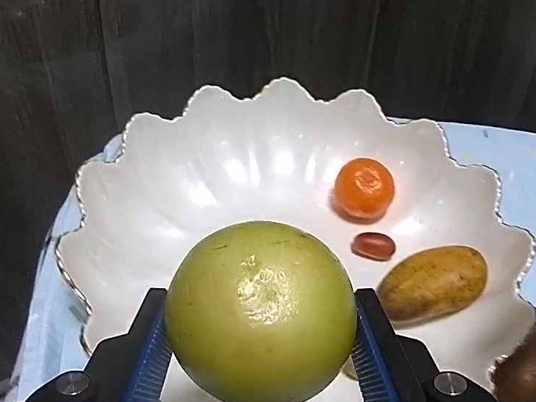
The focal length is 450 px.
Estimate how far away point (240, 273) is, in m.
0.093
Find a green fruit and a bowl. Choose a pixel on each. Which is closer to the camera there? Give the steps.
Green fruit: pixel (262, 317), depth ≈ 8.9 cm
Bowl: pixel (149, 200), depth ≈ 30.4 cm
Depths: 8.9 < 30.4
Closer to the camera: green fruit
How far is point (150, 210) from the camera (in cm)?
30.3
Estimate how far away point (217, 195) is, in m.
0.339
